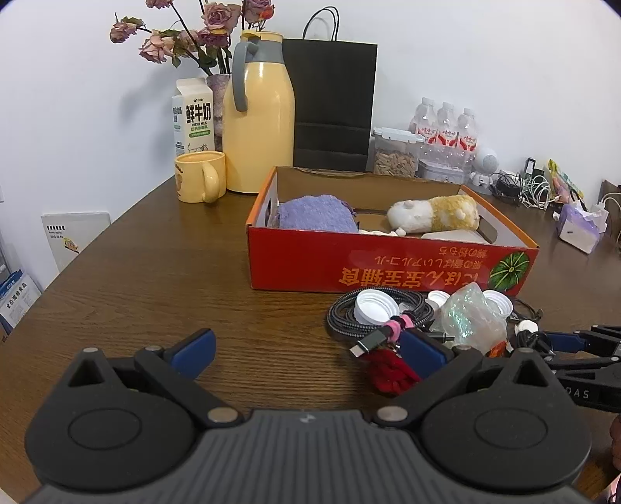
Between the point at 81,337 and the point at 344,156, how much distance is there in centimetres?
60.1

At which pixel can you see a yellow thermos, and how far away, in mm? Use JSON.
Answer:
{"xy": [258, 116], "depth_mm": 459}

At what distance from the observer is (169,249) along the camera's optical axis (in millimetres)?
351

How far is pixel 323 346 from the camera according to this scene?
234 millimetres

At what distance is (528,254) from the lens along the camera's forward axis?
26.3 cm

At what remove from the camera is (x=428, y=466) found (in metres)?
0.04

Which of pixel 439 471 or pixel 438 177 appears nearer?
pixel 439 471

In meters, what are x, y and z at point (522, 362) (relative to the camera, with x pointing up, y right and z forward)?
(-0.035, 0.072, 0.074)

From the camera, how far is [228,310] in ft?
0.87

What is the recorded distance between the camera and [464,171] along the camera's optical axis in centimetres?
68.8

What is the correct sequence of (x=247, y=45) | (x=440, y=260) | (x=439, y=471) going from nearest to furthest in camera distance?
(x=439, y=471) → (x=440, y=260) → (x=247, y=45)

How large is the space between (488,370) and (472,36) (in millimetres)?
886

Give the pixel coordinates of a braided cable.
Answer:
[337,317]

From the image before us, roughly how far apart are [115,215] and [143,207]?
0.51 meters

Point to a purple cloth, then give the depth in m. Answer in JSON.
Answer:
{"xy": [316, 212], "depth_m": 0.360}

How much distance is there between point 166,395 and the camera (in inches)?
2.70

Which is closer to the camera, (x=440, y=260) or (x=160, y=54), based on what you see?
(x=440, y=260)

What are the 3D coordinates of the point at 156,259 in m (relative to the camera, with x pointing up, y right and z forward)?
(0.000, -0.191, 0.329)

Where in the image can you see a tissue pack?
(578,229)

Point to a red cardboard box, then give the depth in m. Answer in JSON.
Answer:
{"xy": [392, 268], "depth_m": 0.272}

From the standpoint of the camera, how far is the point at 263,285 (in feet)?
0.94

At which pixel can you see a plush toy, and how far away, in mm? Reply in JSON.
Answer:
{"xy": [434, 214], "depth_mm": 390}

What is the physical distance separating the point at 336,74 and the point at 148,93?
1.734ft
